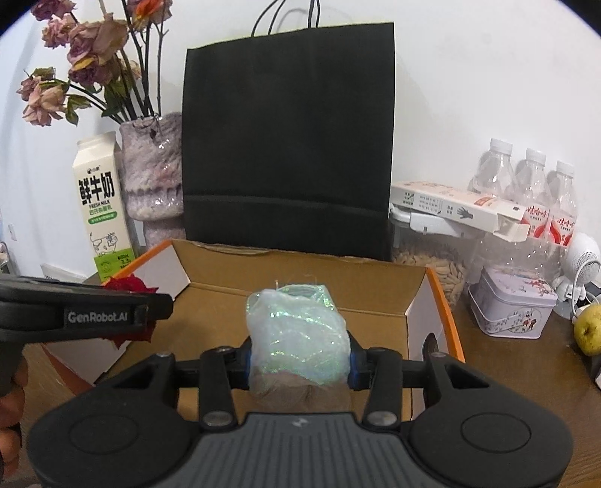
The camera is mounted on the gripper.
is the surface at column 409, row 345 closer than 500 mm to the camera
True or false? true
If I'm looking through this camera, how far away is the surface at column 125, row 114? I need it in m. ~0.291 m
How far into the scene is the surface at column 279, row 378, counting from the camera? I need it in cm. ~9.6 cm
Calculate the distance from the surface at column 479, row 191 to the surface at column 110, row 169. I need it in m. ~0.517 m
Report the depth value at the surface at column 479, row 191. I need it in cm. ~31.0 cm
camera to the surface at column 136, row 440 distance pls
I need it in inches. ~1.7 in
